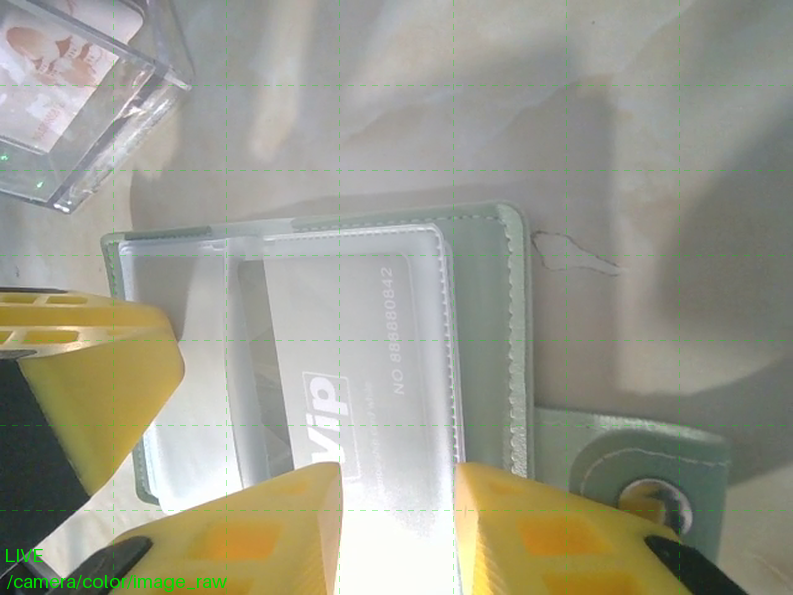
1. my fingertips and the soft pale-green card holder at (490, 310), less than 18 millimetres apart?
No
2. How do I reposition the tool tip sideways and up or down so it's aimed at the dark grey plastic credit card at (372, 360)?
6 millimetres to the left, 14 millimetres up
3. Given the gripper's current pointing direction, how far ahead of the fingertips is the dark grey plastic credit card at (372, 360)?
23 millimetres
